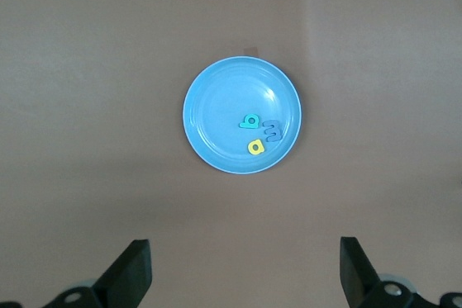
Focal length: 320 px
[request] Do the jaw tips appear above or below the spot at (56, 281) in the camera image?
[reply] In the camera image, the jaw tips are above the spot at (56, 281).
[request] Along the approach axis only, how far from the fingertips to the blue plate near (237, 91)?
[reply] It's 39.7 centimeters.
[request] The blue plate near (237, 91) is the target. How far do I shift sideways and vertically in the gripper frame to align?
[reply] Move 4.1 centimeters left and 8.3 centimeters up.
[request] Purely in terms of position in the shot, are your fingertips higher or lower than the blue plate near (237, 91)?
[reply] The fingertips are lower in the shot.
